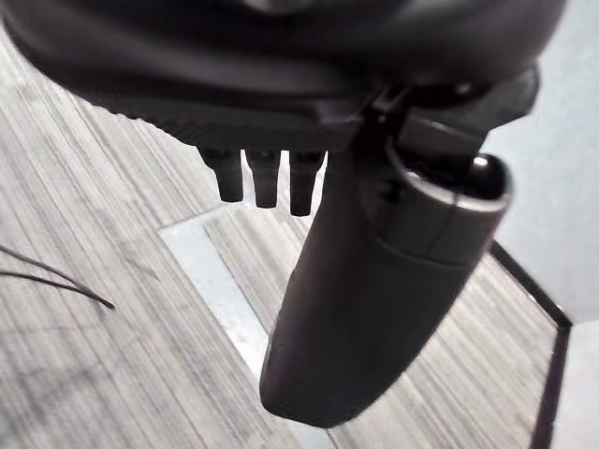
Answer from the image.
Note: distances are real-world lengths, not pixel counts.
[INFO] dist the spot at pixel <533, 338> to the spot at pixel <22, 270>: 168.1 centimeters
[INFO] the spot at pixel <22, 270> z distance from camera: 52.3 centimeters
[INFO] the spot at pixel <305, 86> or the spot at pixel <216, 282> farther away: The spot at pixel <216, 282>
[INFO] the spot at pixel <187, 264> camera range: 67.0 centimeters
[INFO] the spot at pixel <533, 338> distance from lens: 119.5 centimeters
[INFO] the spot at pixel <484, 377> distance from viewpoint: 97.0 centimeters
